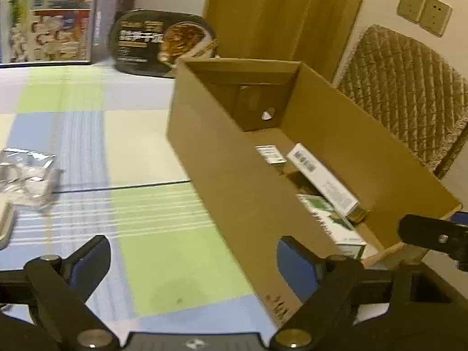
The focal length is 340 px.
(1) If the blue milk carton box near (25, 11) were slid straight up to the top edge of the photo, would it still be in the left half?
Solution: yes
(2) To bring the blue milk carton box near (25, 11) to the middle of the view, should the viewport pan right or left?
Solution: left
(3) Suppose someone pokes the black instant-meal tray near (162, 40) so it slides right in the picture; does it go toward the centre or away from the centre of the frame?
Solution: toward the centre
